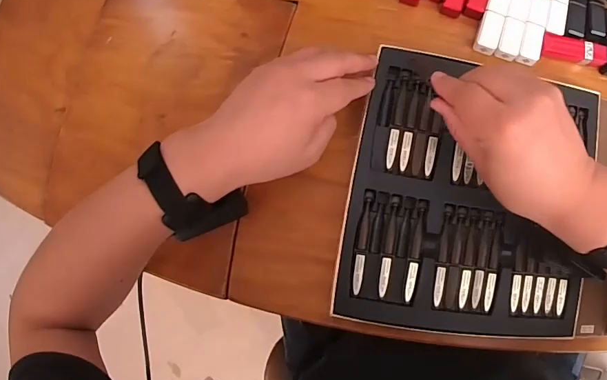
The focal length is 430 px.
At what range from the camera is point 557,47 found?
0.340m

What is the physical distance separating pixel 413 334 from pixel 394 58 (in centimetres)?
24.8

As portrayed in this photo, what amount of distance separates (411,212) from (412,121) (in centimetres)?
7.9

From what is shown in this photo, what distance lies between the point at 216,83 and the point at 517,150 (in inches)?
11.64

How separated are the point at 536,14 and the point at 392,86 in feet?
0.545

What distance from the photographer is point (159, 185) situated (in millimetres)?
297

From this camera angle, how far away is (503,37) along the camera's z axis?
34.8 centimetres

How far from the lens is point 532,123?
8.51 inches

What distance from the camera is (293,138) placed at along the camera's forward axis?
303 millimetres

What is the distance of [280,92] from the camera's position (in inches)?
11.76

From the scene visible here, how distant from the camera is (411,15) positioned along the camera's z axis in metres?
0.381

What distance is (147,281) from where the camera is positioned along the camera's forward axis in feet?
3.953

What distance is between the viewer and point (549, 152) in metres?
0.220

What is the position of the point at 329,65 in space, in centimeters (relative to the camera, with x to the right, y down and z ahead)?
(1.8, -9.5, 31.9)

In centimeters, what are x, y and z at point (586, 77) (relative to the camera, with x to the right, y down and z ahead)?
(28.3, -11.1, 34.9)

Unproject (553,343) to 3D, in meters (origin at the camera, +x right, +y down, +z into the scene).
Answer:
(0.215, 0.153, 0.326)
